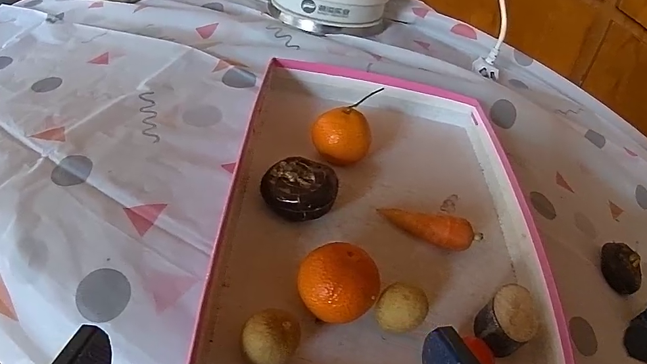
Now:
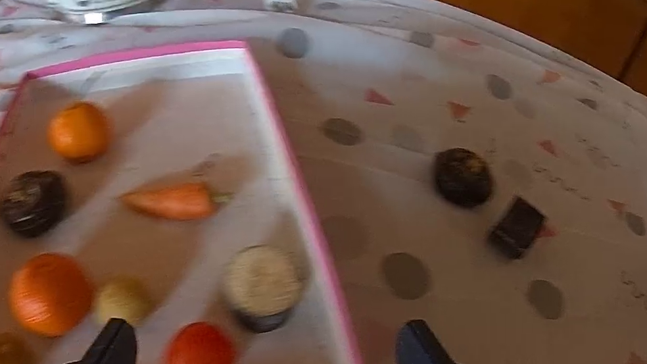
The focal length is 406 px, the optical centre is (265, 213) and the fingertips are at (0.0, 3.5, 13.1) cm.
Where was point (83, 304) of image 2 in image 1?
[374, 299]
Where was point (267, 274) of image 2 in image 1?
[521, 309]
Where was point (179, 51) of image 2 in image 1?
[421, 90]
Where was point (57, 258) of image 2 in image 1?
[360, 250]
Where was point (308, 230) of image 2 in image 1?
[541, 284]
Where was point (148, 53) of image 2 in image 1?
[388, 82]
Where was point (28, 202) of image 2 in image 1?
[305, 187]
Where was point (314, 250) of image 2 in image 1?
[546, 301]
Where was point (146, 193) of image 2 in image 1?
[410, 213]
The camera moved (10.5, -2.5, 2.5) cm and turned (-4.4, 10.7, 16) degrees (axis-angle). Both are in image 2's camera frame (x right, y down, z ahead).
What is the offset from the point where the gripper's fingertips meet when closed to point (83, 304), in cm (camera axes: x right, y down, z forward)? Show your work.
In image 1: (374, 299)
Lens distortion: too large to triangulate
Depth ≈ 16.7 cm
Right of the camera ≈ -8.2 cm
Down from the camera ≈ 4.1 cm
Offset = (right, down, depth) - fingertips = (-8.2, 4.1, 16.7) - (0.0, 3.5, 13.1) = (-8.2, 0.6, 3.6) cm
Between the fingers? no
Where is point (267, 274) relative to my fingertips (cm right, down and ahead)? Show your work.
In image 1: (521, 309)
Lens distortion: too large to triangulate
Depth ≈ 17.8 cm
Right of the camera = (x - centre x) · depth / focal length = (267 - 265) · 17.8 / 406 = 0.1 cm
Down from the camera = (y - centre y) · depth / focal length = (274 - 213) · 17.8 / 406 = 2.7 cm
Offset = (right, down, depth) - fingertips = (0.1, 2.7, 17.8) - (0.0, 3.5, 13.1) = (0.1, -0.8, 4.7) cm
Between the fingers? no
